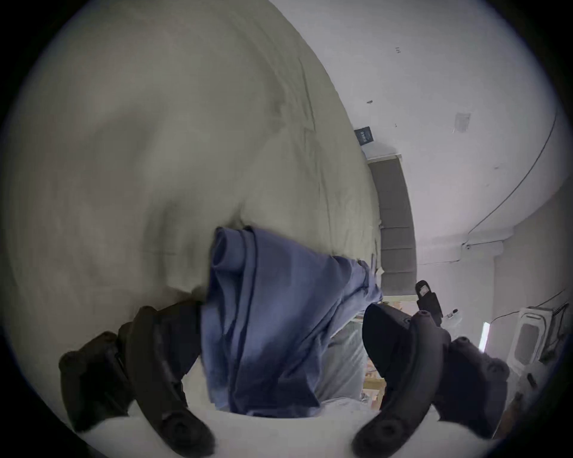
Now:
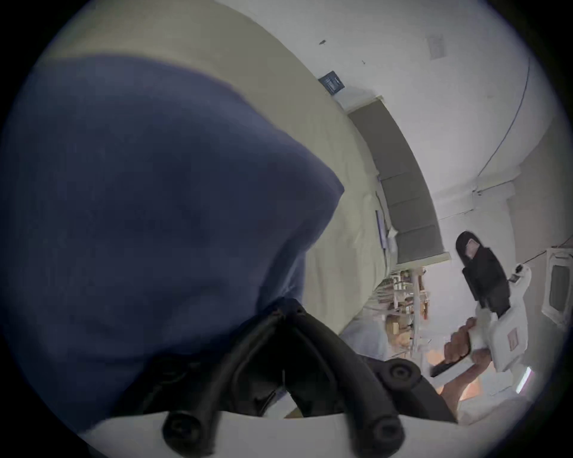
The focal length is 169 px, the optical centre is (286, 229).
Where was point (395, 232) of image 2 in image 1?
[382, 271]
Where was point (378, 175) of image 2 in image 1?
[380, 224]
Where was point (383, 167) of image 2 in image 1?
[386, 217]
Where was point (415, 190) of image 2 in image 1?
[405, 242]
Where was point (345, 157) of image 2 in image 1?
[364, 218]
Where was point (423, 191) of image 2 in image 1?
[412, 244]
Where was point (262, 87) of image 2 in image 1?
[344, 189]
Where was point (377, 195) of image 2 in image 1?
[376, 241]
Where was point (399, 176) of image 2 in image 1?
[395, 228]
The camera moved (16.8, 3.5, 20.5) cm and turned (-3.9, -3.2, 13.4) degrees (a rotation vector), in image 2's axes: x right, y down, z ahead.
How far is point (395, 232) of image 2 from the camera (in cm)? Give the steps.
Match in image 1: (382, 271)
Lens distortion: too large to triangulate
Depth ≈ 75.4 cm
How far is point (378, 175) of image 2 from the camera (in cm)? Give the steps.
Match in image 1: (380, 224)
Lens distortion: too large to triangulate
Depth ≈ 84.6 cm
